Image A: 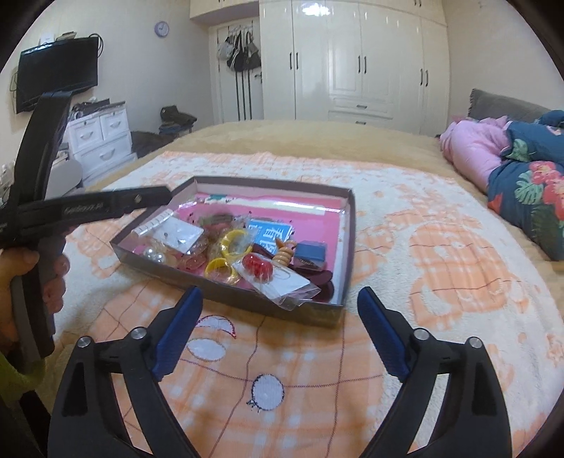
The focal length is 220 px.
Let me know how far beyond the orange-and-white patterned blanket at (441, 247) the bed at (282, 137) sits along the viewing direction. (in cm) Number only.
60.2

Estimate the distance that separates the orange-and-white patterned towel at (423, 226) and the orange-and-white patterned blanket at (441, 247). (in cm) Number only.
5.3

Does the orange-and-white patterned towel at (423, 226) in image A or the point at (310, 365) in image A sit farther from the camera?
orange-and-white patterned towel at (423, 226) in image A

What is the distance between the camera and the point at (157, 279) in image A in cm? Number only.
22.5

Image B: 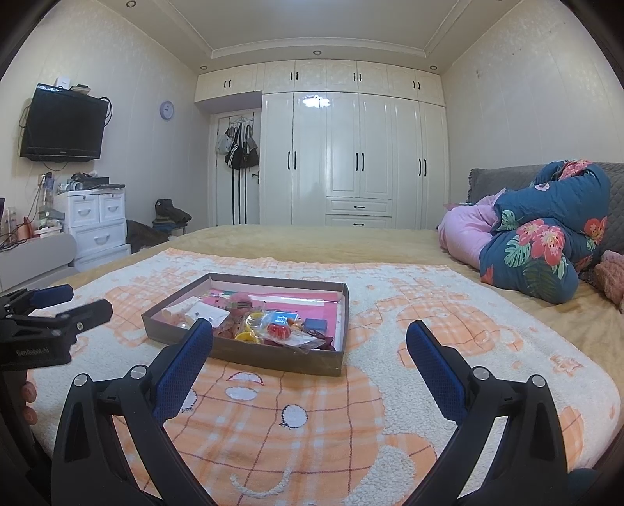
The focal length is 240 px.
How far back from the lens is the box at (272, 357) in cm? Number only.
26.1

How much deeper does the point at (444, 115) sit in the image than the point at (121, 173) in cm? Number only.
78.9

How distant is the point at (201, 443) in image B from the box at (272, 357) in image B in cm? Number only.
13.6

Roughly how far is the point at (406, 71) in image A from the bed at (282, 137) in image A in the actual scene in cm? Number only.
223.0

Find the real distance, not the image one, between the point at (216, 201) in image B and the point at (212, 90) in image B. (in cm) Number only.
168.0

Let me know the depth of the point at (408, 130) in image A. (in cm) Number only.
208.7

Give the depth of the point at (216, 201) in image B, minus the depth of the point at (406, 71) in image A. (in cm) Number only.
169.7

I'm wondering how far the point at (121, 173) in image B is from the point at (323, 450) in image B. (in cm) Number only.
239.7

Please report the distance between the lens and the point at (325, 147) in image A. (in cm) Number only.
71.2

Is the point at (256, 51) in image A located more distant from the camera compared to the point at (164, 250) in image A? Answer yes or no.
yes

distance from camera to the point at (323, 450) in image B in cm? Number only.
14.8

